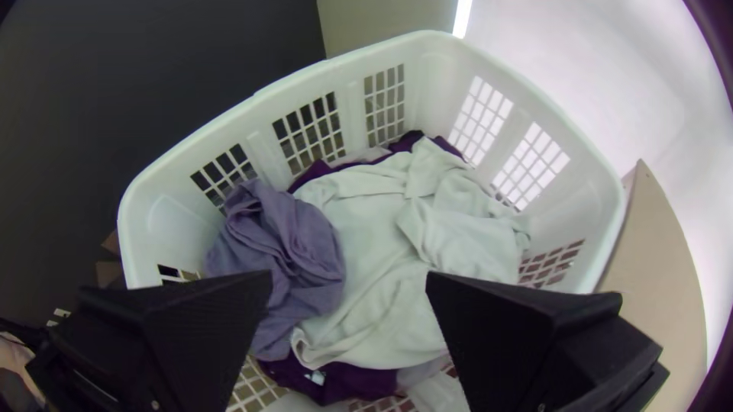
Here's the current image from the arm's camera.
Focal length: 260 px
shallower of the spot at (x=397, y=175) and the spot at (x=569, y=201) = spot at (x=569, y=201)
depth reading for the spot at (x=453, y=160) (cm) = 44.1
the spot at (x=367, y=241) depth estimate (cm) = 34.5
